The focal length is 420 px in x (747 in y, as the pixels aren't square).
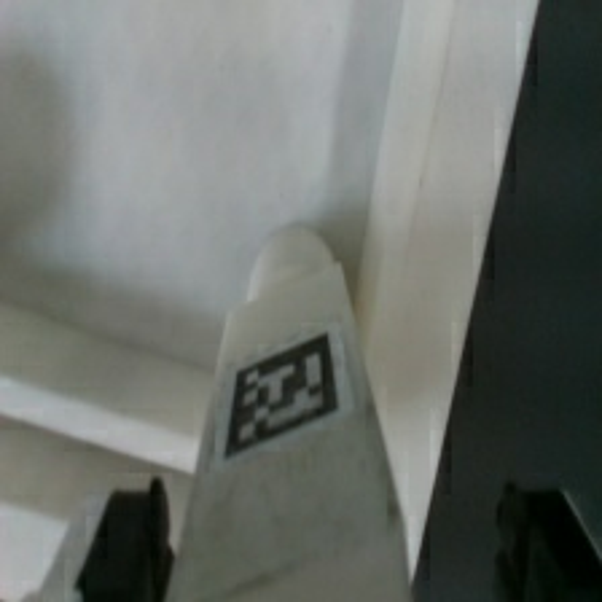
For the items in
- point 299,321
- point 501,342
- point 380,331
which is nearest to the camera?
point 299,321

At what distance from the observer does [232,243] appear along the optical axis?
0.450 ft

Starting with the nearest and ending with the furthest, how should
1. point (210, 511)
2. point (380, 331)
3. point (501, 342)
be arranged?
point (210, 511)
point (380, 331)
point (501, 342)

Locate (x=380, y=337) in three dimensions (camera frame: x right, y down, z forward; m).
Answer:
(0.021, 0.006, 0.119)

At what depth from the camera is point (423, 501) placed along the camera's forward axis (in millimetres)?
129

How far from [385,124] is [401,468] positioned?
0.195 feet

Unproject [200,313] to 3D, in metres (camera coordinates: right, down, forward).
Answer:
(-0.035, 0.003, 0.140)

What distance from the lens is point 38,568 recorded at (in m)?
0.128

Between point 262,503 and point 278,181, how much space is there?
8.0 cm

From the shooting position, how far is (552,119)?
13.9 centimetres

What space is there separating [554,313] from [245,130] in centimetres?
11.4

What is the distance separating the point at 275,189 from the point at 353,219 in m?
0.026

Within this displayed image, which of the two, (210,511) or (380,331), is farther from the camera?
(380,331)

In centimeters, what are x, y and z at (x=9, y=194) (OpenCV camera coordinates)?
(-9.1, -1.8, 13.1)

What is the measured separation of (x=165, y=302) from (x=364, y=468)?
0.094 m

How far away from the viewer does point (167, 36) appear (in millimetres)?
125

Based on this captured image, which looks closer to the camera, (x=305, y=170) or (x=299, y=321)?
(x=299, y=321)

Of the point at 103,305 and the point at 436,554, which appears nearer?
the point at 103,305

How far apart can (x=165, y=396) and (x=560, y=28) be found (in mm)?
139

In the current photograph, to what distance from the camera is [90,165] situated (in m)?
0.131

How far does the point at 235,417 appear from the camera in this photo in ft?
0.264

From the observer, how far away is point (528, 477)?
16.4 centimetres

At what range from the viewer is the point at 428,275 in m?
0.116
